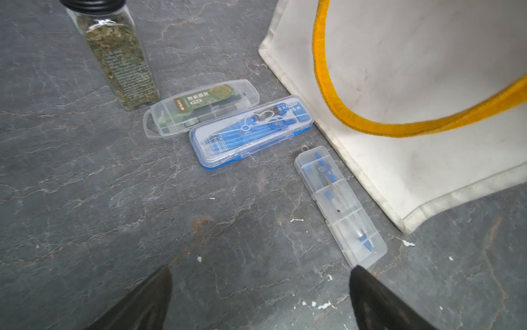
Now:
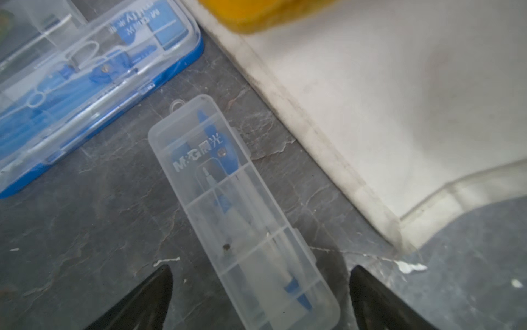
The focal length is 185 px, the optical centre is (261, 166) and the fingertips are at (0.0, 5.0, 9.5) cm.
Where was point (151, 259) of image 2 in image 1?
[289, 218]
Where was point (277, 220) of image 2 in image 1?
[358, 205]
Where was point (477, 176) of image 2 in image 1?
[429, 202]
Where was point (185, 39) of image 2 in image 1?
[309, 121]
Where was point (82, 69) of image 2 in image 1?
[264, 120]
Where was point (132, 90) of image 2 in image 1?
[284, 135]
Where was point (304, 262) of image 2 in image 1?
[370, 225]
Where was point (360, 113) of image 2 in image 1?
[383, 170]
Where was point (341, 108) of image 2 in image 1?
[375, 166]
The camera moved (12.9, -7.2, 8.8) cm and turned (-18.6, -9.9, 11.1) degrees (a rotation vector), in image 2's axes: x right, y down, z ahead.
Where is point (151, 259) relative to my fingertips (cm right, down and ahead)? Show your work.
Same point in image 1: (289, 218)
Lens distortion: small
Without the rotation = (289, 218) rotated by (18.6, 9.9, -11.1) degrees = (325, 148)
Disparity in x = 325 - 151 = 174 px
Pixels from centre = 325 - 261 = 64 px
Depth = (focal length * move right - pixels from centre * move ahead) / disparity = (185 * 12.9 - 64 * 8.8) / 174 = (2386.5 - 563.2) / 174 = 1823.3 / 174 = 10.5 cm
Right of the camera ≈ -6.3 cm
Down from the camera ≈ 4.9 cm
Offset = (right, down, depth) - fingertips = (-6.3, 4.9, 10.5) - (0.0, 5.0, 9.5) = (-6.3, -0.1, 1.0) cm
Would the fingertips close on that exact spot? no
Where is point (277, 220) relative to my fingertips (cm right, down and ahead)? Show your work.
Same point in image 1: (358, 205)
Lens distortion: small
Without the rotation = (358, 205) rotated by (18.6, 9.9, -11.1) degrees = (404, 120)
Disparity in x = 404 - 277 = 127 px
Pixels from centre = 404 - 261 = 143 px
Depth = (focal length * move right - pixels from centre * move ahead) / disparity = (185 * 12.9 - 143 * 8.8) / 127 = (2386.5 - 1258.4) / 127 = 1128.1 / 127 = 8.9 cm
Right of the camera ≈ 0.8 cm
Down from the camera ≈ 2.4 cm
Offset = (right, down, depth) - fingertips = (0.8, 2.4, 8.9) - (0.0, 5.0, 9.5) = (0.8, -2.6, -0.6) cm
Would the fingertips close on that exact spot? no
